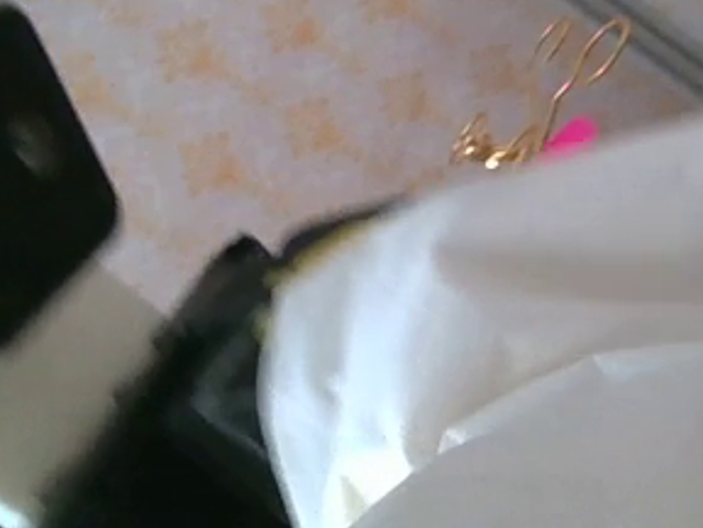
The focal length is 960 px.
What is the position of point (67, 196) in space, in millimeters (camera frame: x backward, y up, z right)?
(-150, 10, -43)

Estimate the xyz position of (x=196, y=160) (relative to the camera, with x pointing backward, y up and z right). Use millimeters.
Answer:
(-803, 86, -126)

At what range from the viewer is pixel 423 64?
863 millimetres

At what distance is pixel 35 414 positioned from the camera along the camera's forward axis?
15.5 cm

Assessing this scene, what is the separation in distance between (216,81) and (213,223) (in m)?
0.119

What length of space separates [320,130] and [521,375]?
0.735 metres

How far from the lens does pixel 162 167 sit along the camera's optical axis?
79.5cm

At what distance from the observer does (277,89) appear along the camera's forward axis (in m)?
0.824

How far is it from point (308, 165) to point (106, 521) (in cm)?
70.6

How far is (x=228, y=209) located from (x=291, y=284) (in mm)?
670

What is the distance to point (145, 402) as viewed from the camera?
0.149 m

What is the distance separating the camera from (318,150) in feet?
2.732

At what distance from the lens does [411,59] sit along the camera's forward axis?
86.0 centimetres

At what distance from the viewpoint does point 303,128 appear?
2.722 ft

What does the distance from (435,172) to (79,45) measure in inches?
12.48

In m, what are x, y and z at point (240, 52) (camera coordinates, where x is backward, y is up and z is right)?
(-0.816, 0.179, -0.093)

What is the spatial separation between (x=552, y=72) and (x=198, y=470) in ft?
2.668

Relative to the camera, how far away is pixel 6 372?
6.06 inches
